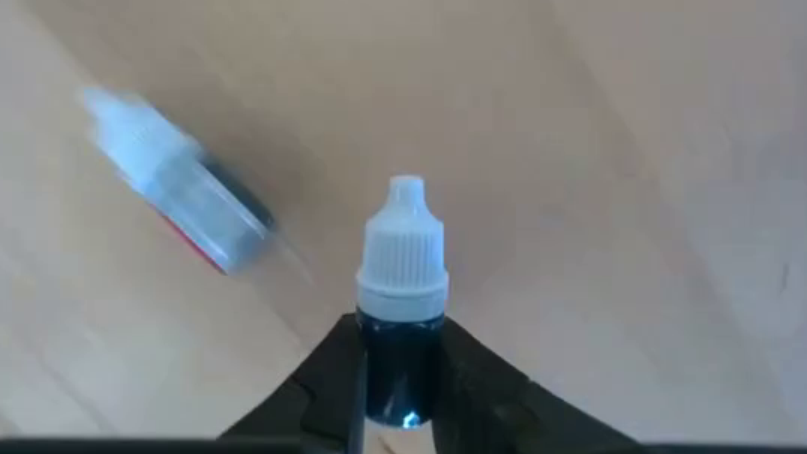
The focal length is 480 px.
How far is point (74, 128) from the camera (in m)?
0.118
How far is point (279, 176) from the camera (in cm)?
11.8
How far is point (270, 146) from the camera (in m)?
0.116
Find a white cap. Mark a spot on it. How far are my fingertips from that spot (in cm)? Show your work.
Where the fingertips would meet: at (393, 338), depth ≈ 10.9 cm
White cap: at (402, 274), depth ≈ 8.6 cm
Ahead = object depth - fingertip depth = 8.6 - 10.9 = -2.3 cm
Right of the fingertips ≈ -0.1 cm
Down from the fingertips ≈ -1.5 cm
Distance = sqrt(ahead^2 + right^2 + down^2) = sqrt((-2.3)^2 + (-0.1)^2 + (-1.5)^2) = 2.7 cm
